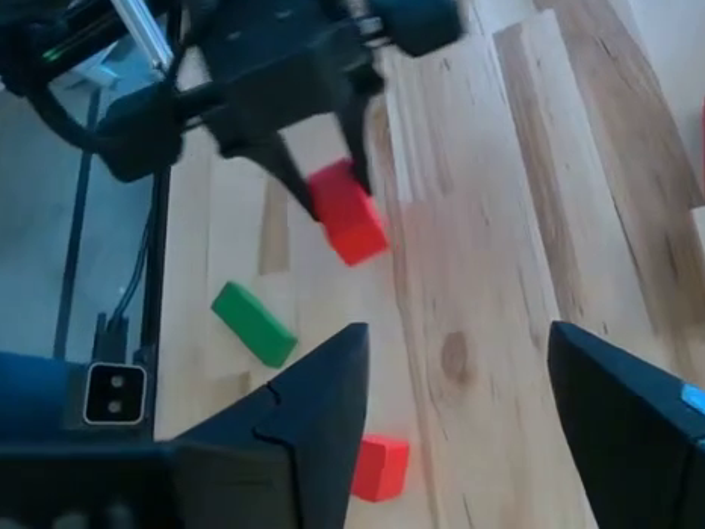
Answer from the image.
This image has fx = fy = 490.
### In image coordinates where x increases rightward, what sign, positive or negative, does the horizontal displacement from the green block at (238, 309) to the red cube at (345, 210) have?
Positive

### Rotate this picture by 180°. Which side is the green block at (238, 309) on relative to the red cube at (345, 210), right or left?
Right

